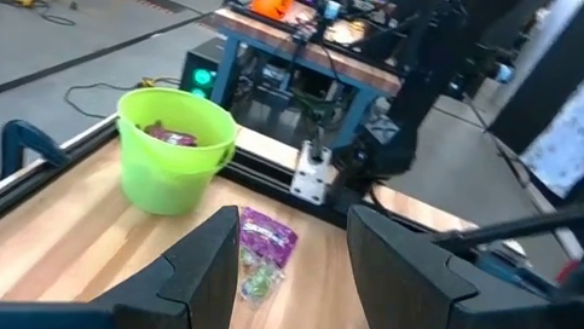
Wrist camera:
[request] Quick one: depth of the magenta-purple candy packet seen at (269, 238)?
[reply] About 20.4 inches from the camera.
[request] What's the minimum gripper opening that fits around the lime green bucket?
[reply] 5.2 inches
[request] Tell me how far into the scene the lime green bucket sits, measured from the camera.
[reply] It's roughly 17.3 inches from the lens.
